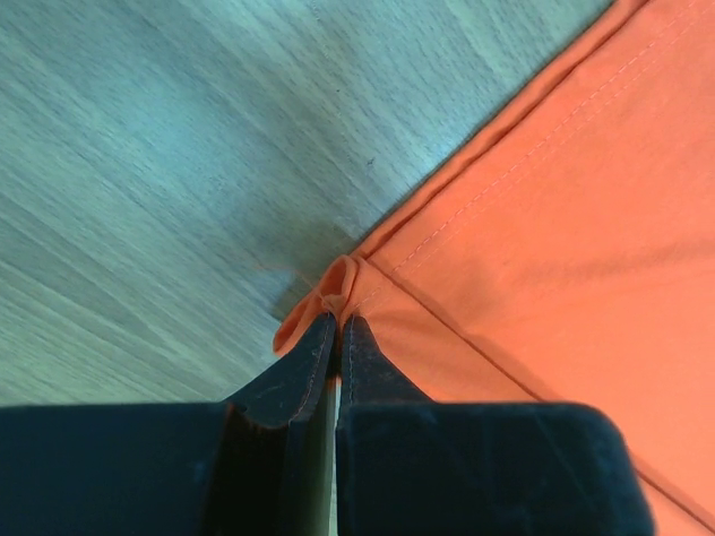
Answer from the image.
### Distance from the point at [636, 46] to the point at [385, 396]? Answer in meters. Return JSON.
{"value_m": 0.141}

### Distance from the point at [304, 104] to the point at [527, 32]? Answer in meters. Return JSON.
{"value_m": 0.073}

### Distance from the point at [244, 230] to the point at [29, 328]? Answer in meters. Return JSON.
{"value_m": 0.090}

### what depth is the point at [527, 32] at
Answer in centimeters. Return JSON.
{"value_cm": 13.8}

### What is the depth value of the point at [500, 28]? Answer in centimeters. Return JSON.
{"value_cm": 13.6}

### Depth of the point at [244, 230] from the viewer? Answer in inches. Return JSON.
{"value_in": 6.1}

